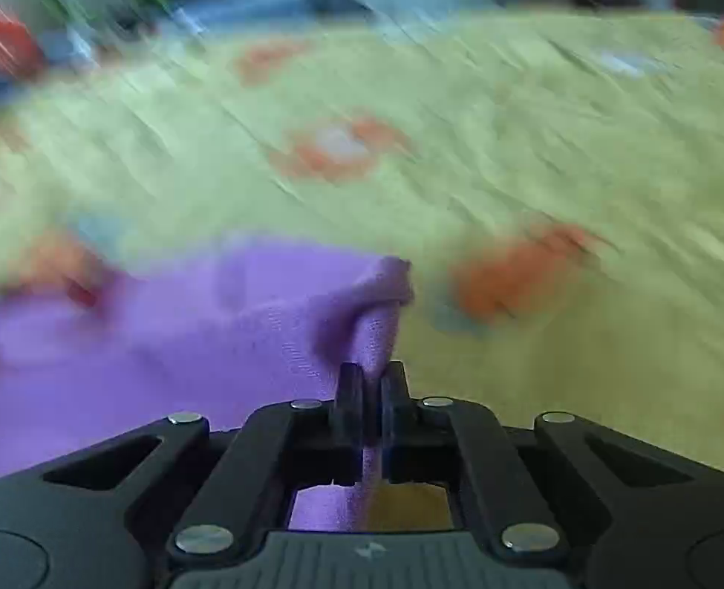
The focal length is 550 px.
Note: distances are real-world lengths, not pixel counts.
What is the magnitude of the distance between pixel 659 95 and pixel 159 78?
2.123 feet

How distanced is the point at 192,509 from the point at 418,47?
1.922 ft

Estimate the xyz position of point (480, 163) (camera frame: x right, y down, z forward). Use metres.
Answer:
(0.078, -0.087, 0.357)

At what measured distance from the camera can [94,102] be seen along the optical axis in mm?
697

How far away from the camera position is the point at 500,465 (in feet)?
0.244

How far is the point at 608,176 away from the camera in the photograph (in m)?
0.312

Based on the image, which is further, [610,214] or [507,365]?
[610,214]

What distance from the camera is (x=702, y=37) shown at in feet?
1.474

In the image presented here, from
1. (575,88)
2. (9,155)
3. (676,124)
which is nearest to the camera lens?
(676,124)

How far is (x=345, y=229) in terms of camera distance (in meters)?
0.335

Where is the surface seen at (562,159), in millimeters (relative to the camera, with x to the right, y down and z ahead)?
(130, -86, 338)

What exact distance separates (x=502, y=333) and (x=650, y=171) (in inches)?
6.21

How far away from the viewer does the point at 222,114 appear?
1.767ft

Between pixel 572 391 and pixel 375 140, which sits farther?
pixel 375 140

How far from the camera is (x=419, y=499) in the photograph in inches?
6.65

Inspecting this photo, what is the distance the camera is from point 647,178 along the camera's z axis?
30.1 cm

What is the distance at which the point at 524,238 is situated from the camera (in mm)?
290

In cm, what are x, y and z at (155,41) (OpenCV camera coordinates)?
(-39.8, -47.6, 93.3)

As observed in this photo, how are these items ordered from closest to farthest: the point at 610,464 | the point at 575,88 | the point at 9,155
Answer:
the point at 610,464, the point at 575,88, the point at 9,155

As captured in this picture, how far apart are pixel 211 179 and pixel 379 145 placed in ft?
0.453

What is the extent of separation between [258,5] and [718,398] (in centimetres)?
102.2

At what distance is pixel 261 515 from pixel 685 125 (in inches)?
15.35
